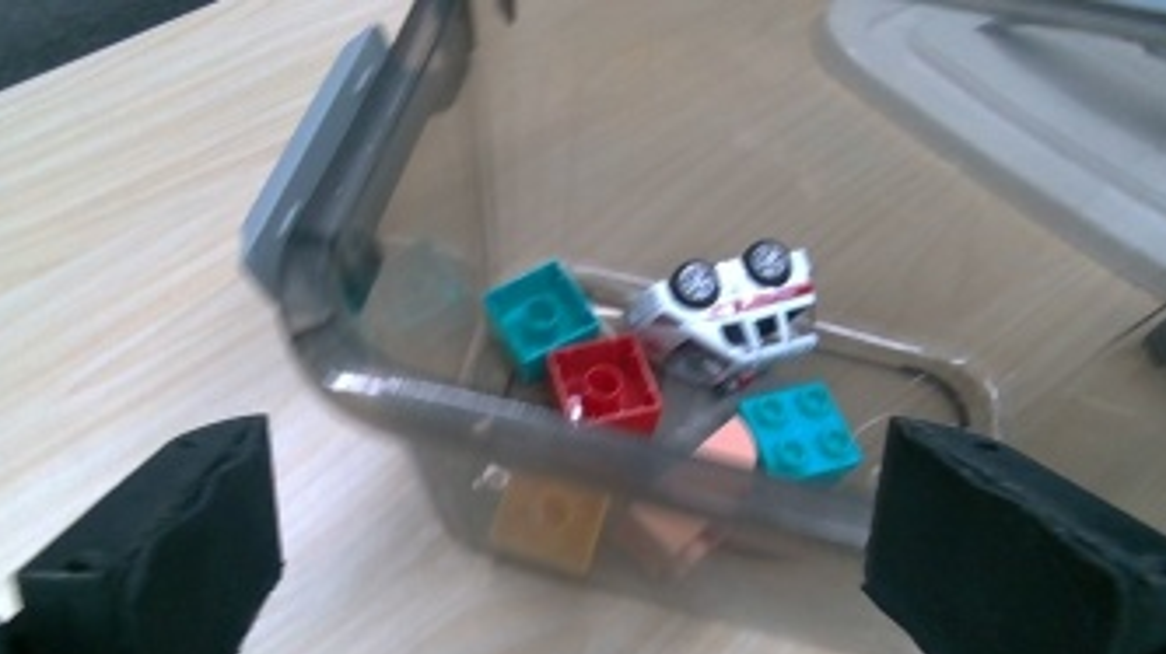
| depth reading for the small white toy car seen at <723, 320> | 10 inches. |
